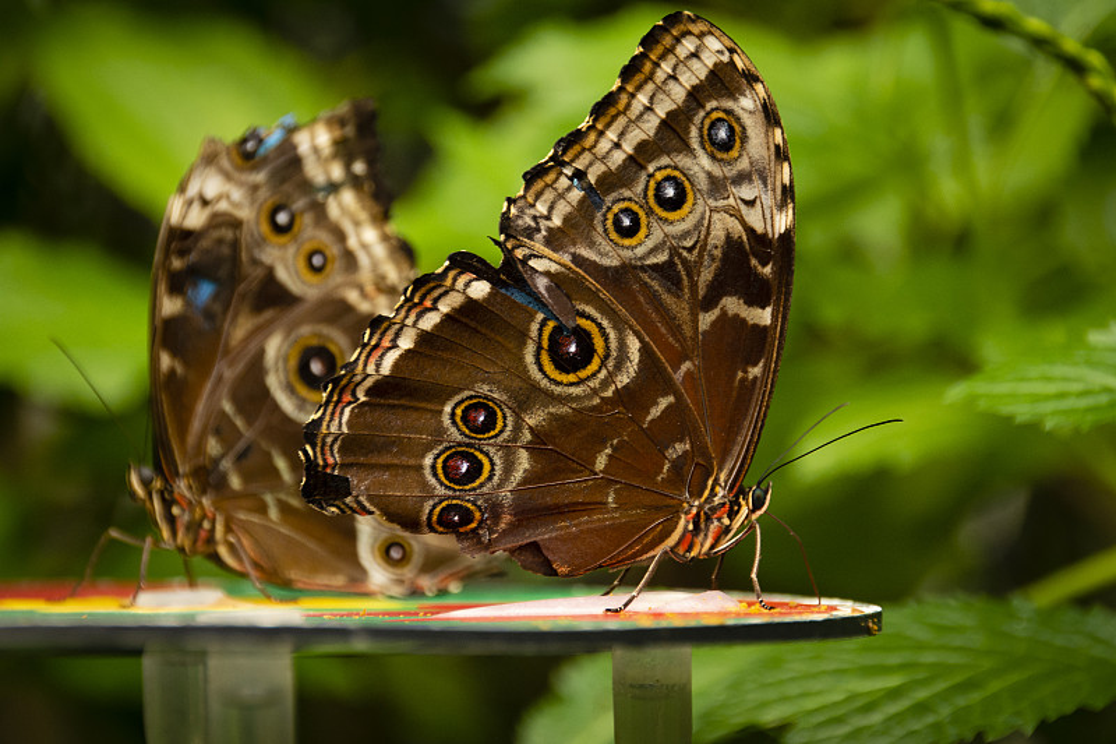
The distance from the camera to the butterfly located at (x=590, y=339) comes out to 23 centimetres.
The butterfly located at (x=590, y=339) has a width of 8 centimetres.
